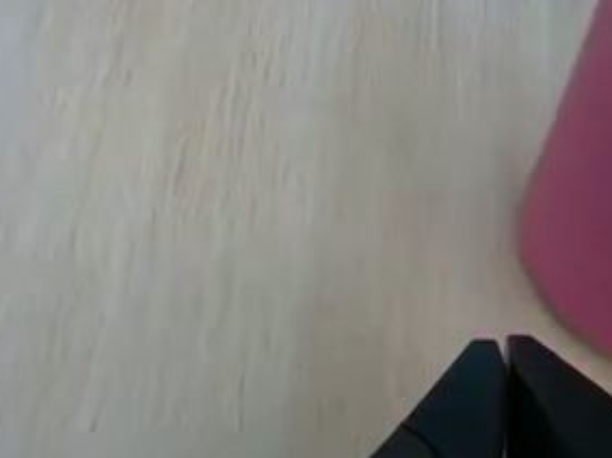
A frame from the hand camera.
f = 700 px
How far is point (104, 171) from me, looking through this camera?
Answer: 13.7 cm
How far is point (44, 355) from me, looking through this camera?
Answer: 11.6 cm
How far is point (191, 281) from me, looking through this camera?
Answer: 12.7 cm
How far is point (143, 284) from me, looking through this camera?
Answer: 12.5 cm
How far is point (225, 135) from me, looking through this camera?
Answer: 14.6 cm
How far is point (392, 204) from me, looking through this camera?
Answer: 14.4 cm
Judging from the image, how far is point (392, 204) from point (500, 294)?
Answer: 2.9 cm
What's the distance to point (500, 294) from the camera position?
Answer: 13.5 cm
